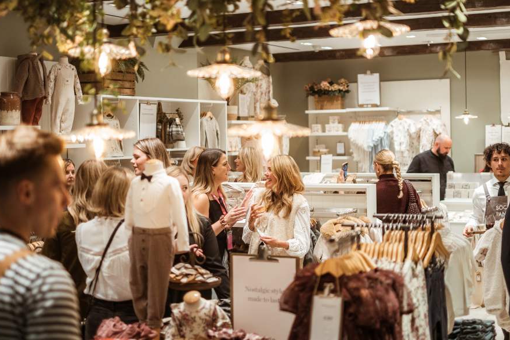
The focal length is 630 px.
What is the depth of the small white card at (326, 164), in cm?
1020.3
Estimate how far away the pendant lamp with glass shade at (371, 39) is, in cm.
225.5
